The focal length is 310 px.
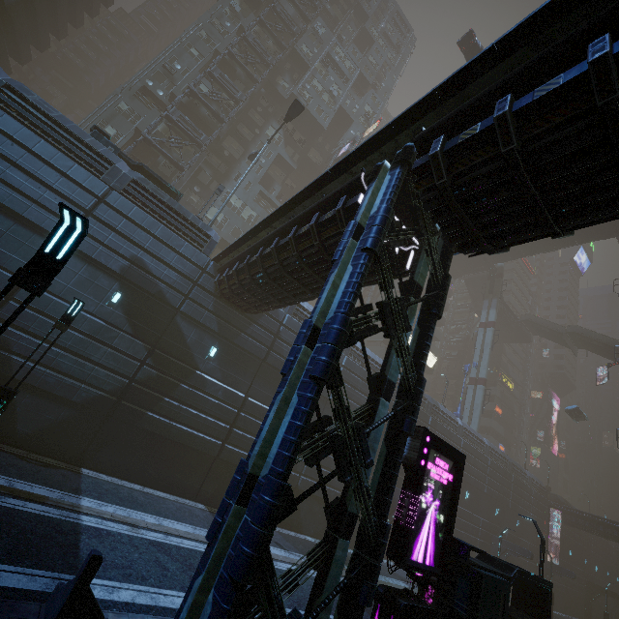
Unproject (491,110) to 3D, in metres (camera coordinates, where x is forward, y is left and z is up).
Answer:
(6.19, -3.65, 3.98)

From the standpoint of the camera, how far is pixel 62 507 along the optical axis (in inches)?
380

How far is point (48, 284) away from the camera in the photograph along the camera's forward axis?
4.38 m

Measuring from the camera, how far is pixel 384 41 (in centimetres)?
5553

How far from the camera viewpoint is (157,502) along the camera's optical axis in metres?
13.8

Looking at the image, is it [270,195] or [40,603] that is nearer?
[40,603]

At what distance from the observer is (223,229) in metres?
34.5

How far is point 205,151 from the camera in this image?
34406 millimetres

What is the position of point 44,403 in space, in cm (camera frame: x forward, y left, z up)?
(1348, 1157, -411)

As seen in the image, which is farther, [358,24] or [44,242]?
[358,24]

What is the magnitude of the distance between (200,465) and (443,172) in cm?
1774

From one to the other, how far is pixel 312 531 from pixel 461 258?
4551 centimetres

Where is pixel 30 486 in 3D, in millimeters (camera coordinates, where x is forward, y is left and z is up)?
(10102, 9107, -5761)

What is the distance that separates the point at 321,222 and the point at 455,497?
913 cm

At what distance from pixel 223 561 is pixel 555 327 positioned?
61.5m

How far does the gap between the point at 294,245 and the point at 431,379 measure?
58136 mm

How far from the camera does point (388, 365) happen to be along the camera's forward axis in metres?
7.92

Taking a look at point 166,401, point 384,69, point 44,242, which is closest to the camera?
point 44,242

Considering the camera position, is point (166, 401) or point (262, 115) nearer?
point (166, 401)

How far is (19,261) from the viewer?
1360 centimetres

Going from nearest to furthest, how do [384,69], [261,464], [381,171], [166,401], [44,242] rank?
[44,242] < [261,464] < [381,171] < [166,401] < [384,69]

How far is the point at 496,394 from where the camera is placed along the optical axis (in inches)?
2245

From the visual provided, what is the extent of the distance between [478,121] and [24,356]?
18025mm
